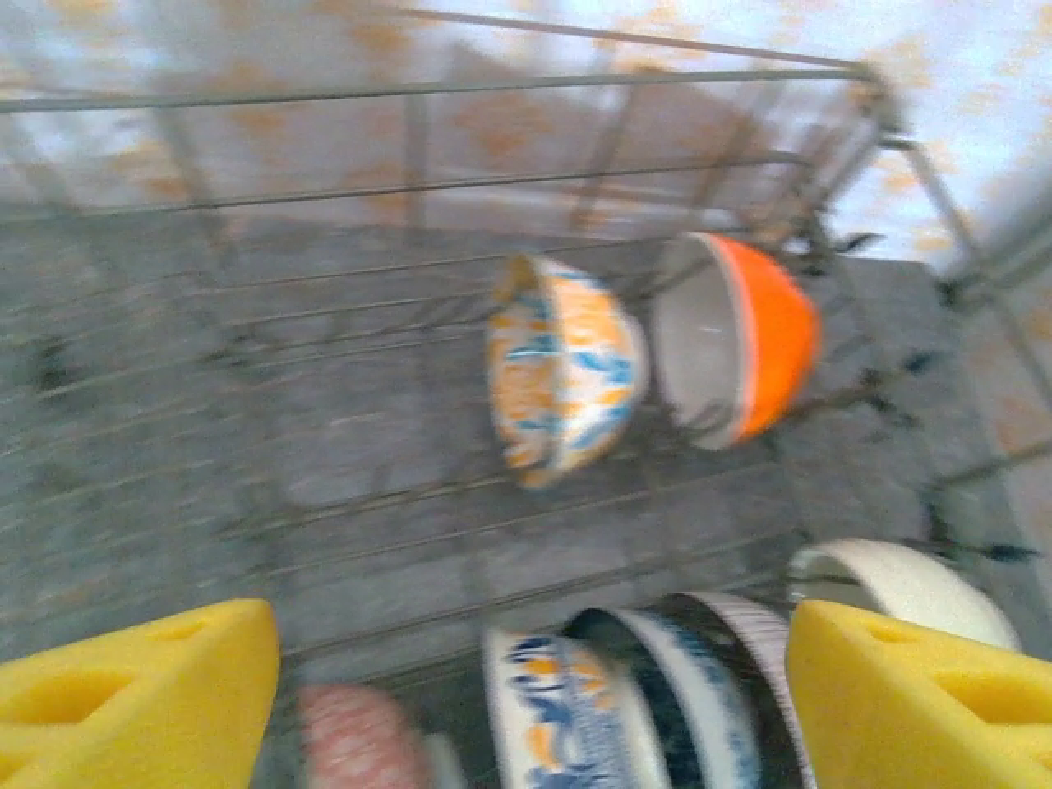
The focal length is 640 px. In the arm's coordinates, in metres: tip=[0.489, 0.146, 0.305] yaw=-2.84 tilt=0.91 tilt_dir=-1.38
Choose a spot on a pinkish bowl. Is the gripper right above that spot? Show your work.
Pinkish bowl: at (354, 737)
Spot straight below the gripper: (460, 680)
Gap right in the image ≈ -0.043 m
Gap up in the image ≈ -0.022 m
Image right, in the arm's axes = (cos(yaw), sin(yaw)) = (cos(-2.84), sin(-2.84)) = (-0.955, -0.297)
Image up, in the arm's axes = (-sin(yaw), cos(yaw)) = (0.297, -0.955)
Move = gap right * image right + gap up * image up = -0.043 * (-0.955, -0.297) + (-0.022) * (0.297, -0.955) = (0.035, 0.034) m
Goal = tip + move = (0.489, 0.146) + (0.035, 0.034) = (0.524, 0.180) m
Distance to move = sqrt(0.035^2 + 0.034^2) = 0.049 m
Lined up (within 0.02 m)? 0.049 >= 0.02, so no
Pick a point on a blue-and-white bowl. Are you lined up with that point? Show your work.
Blue-and-white bowl: at (551, 707)
Spot straight below the gripper: (460, 680)
Gap right in the image ≈ 0.029 m
Gap up in the image ≈ -0.012 m
Image right, in the arm's axes = (cos(yaw), sin(yaw)) = (cos(-2.84), sin(-2.84)) = (-0.955, -0.297)
Image up, in the arm's axes = (-sin(yaw), cos(yaw)) = (0.297, -0.955)
Move = gap right * image right + gap up * image up = 0.029 * (-0.955, -0.297) + (-0.012) * (0.297, -0.955) = (-0.031, 0.003) m
Goal = tip + move = (0.489, 0.146) + (-0.031, 0.003) = (0.458, 0.149) m
Distance to move = sqrt((-0.031)^2 + 0.003^2) = 0.031 m
Lined up (within 0.02 m)? 0.031 >= 0.02, so no
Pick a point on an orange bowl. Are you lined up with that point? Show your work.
Orange bowl: at (747, 336)
Spot straight below the gripper: (460, 680)
Gap right in the image ≈ 0.117 m
Gap up in the image ≈ 0.141 m
Image right, in the arm's axes = (cos(yaw), sin(yaw)) = (cos(-2.84), sin(-2.84)) = (-0.955, -0.297)
Image up, in the arm's axes = (-sin(yaw), cos(yaw)) = (0.297, -0.955)
Move = gap right * image right + gap up * image up = 0.117 * (-0.955, -0.297) + 0.141 * (0.297, -0.955) = (-0.070, -0.169) m
Goal = tip + move = (0.489, 0.146) + (-0.070, -0.169) = (0.419, -0.023) m
Distance to move = sqrt((-0.070)^2 + (-0.169)^2) = 0.183 m
Lined up (within 0.02 m)? 0.183 >= 0.02, so no
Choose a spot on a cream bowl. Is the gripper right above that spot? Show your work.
Cream bowl: at (904, 584)
Spot straight below the gripper: (460, 680)
Gap right in the image ≈ 0.182 m
Gap up in the image ≈ 0.034 m
Image right, in the arm's axes = (cos(yaw), sin(yaw)) = (cos(-2.84), sin(-2.84)) = (-0.955, -0.297)
Image up, in the arm's axes = (-sin(yaw), cos(yaw)) = (0.297, -0.955)
Move = gap right * image right + gap up * image up = 0.182 * (-0.955, -0.297) + 0.034 * (0.297, -0.955) = (-0.164, -0.087) m
Goal = tip + move = (0.489, 0.146) + (-0.164, -0.087) = (0.325, 0.059) m
Distance to move = sqrt((-0.164)^2 + (-0.087)^2) = 0.186 m
Lined up (within 0.02 m)? 0.186 >= 0.02, so no
